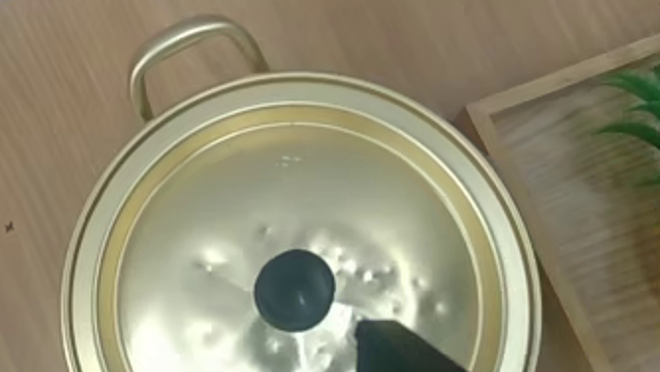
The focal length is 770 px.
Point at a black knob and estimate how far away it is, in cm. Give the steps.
Pixel: (297, 279)
Edges: (276, 327), (313, 253)
Size in the image = √((313 − 276)² + (327 − 253)²) = 83 px
True size ≈ 2.9 cm
Distance = focal length × true size / size in the image = 770 × 2.9 / 83 = 26.9 cm
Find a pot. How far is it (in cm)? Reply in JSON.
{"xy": [287, 206], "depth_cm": 28.6}
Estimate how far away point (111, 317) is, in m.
0.282
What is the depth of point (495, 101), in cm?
34.3
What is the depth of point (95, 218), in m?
0.286
